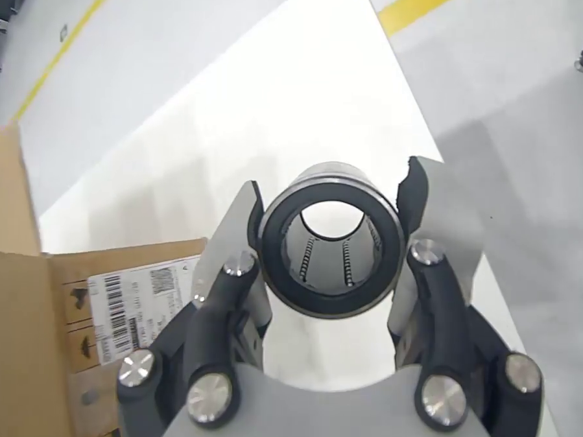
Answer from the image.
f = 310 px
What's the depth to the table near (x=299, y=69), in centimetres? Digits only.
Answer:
32.3
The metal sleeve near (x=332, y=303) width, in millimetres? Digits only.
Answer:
49
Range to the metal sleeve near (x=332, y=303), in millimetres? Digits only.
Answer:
105
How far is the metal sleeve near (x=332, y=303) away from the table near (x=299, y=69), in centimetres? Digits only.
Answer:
27.5
